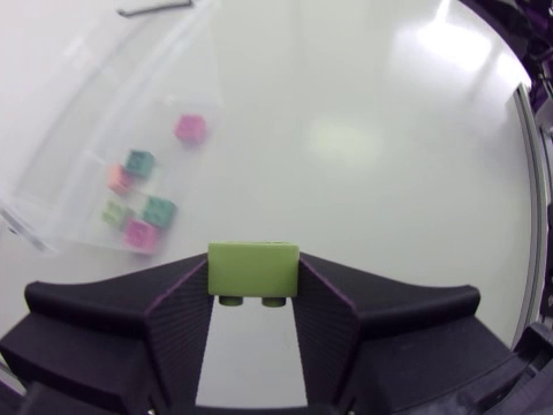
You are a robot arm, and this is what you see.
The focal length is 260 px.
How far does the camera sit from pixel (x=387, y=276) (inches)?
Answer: Around 10.2 in
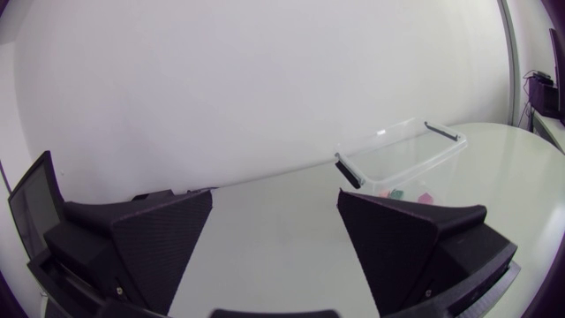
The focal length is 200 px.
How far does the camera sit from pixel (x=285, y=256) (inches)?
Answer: Around 15.5 in
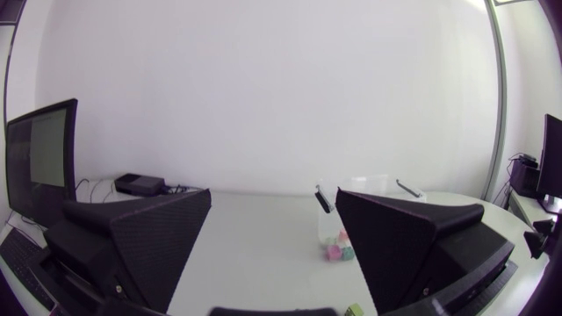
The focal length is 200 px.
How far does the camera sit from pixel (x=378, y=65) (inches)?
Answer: Around 27.5 in
